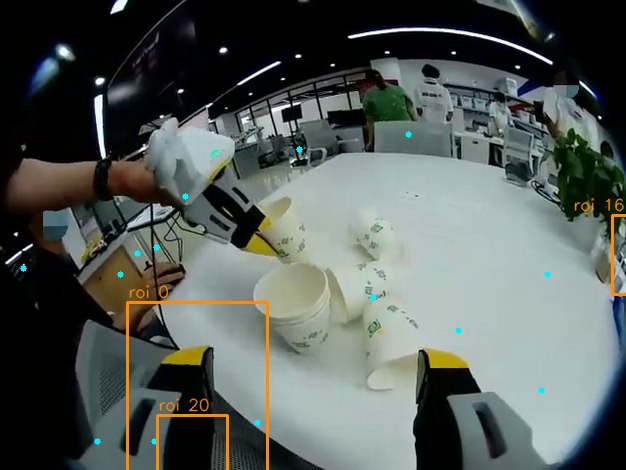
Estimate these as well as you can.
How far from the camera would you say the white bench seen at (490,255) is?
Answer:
11 inches.
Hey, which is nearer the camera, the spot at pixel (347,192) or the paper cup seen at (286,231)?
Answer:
The paper cup seen at (286,231).
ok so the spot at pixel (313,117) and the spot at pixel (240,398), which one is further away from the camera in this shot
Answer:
The spot at pixel (313,117).
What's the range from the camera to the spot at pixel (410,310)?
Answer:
10 inches.
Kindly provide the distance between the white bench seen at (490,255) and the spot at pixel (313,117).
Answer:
199 inches.
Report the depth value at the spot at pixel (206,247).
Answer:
20 inches.
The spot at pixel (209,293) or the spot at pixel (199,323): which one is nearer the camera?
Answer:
The spot at pixel (199,323).
